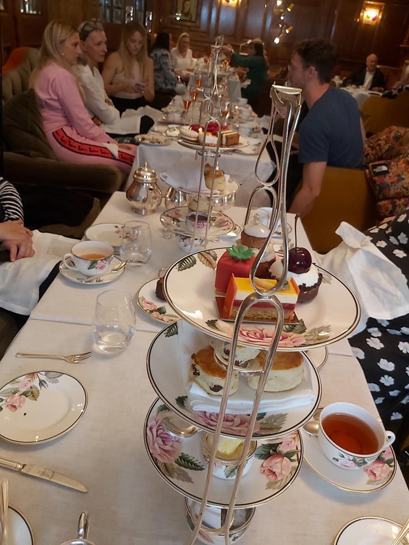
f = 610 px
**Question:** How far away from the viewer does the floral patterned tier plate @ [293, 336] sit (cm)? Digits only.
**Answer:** 73.8

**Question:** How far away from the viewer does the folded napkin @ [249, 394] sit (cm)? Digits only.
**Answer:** 78.0

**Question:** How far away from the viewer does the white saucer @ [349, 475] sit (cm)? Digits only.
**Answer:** 91.0

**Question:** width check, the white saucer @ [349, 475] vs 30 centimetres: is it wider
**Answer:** No.

